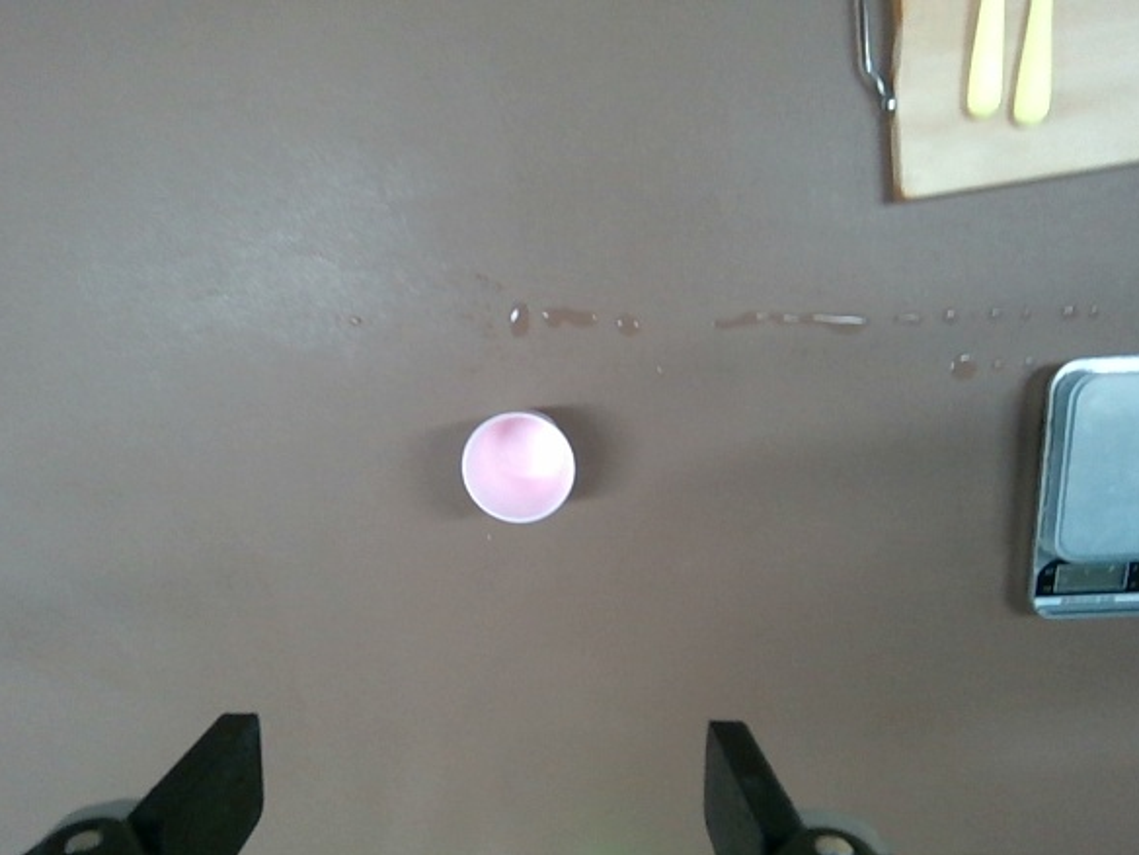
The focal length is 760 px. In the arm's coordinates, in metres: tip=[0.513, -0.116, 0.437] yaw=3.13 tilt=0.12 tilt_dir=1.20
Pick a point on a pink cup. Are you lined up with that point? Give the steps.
Pink cup: at (515, 457)
Spot straight below the gripper: (542, 445)
Gap right in the picture ≈ -0.022 m
Gap up in the picture ≈ -0.010 m
Picture right, in the arm's axes = (cos(yaw), sin(yaw)) = (cos(3.13), sin(3.13)) = (-1.000, 0.012)
Picture up, in the arm's axes = (-sin(yaw), cos(yaw)) = (-0.012, -1.000)
Move = gap right × picture right + gap up × picture up = -0.022 × (-1.000, 0.012) + (-0.010) × (-0.012, -1.000) = (0.022, 0.010) m
New position = tip + move = (0.513, -0.116) + (0.022, 0.010) = (0.535, -0.106) m
Distance to move = √(0.022² + 0.010²) = 0.024 m
Lined up (within 0.02 m)? 0.024 ≥ 0.02, so no
